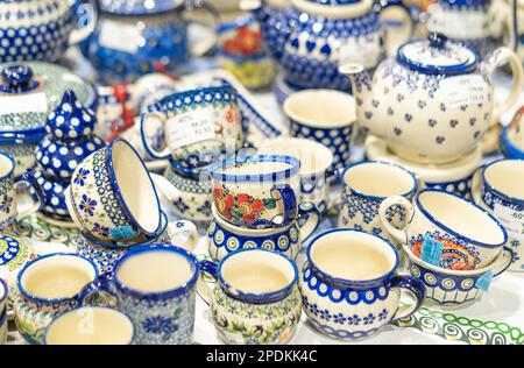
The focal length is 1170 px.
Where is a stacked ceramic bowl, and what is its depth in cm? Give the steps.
Pixel: (117, 205)
Edges: (94, 151), (134, 247)
Apparent size = sqrt((134 - 94)**2 + (247 - 151)**2) = 104 px
Real size ~ 10.6 cm
Distance = focal length * real size / apparent size = 1170 * 10.6 / 104 = 119.2 cm
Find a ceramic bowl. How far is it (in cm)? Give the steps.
Pixel: (454, 280)
Edges: (413, 276), (509, 264)
Apparent size = sqrt((509 - 413)**2 + (276 - 264)**2) = 97 px
Real size ~ 9.8 cm
Distance = focal length * real size / apparent size = 1170 * 9.8 / 97 = 118.2 cm
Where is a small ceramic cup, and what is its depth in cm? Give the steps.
Pixel: (447, 228)
Edges: (381, 205), (501, 247)
Apparent size = sqrt((501 - 381)**2 + (247 - 205)**2) = 127 px
Real size ~ 13.2 cm
Distance = focal length * real size / apparent size = 1170 * 13.2 / 127 = 121.6 cm
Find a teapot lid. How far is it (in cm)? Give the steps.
Pixel: (437, 56)
Edges: (397, 51), (478, 61)
Apparent size = sqrt((478 - 397)**2 + (61 - 51)**2) = 82 px
Real size ~ 9.1 cm
Distance = focal length * real size / apparent size = 1170 * 9.1 / 82 = 129.8 cm
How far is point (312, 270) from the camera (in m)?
1.155
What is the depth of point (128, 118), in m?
1.501
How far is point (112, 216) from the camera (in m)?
1.186
